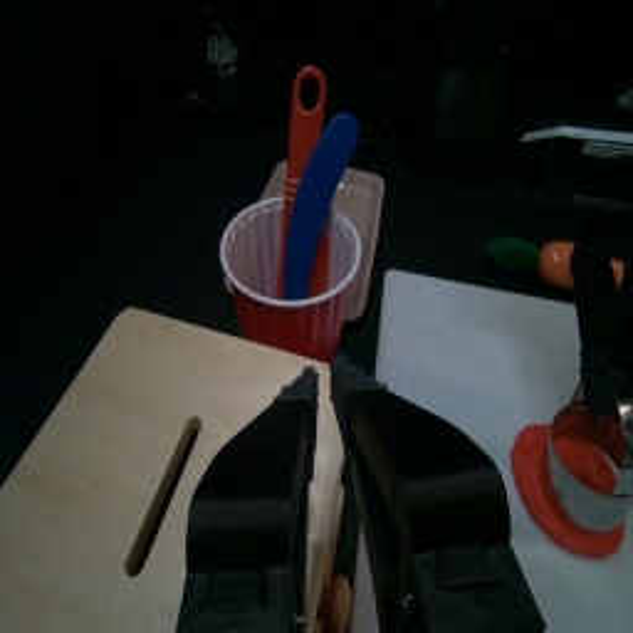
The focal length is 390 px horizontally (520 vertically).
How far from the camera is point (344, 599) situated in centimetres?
20.0

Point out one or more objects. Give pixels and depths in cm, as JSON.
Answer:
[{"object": "wooden box", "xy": [139, 433], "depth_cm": 18.2}]

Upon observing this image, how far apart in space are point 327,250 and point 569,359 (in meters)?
0.231

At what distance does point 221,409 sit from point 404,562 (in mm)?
131

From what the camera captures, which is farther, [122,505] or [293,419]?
[122,505]

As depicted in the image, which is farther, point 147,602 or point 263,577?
point 147,602

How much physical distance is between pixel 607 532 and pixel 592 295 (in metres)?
0.122

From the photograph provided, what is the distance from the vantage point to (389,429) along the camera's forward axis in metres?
0.092

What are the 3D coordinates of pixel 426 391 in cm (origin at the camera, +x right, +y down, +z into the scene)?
(9.2, 4.6, 32.2)

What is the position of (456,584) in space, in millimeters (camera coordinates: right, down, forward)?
(24, 35, 67)

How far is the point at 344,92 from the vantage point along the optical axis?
0.627 metres

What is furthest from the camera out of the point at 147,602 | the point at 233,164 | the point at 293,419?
the point at 233,164

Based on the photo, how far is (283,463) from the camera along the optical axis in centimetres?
8.2

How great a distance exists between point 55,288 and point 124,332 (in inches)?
9.34

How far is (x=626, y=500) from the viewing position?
0.757ft

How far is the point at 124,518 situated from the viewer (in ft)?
0.529

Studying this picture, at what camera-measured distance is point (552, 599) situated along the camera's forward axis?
0.239 metres

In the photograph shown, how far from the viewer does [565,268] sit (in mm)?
369
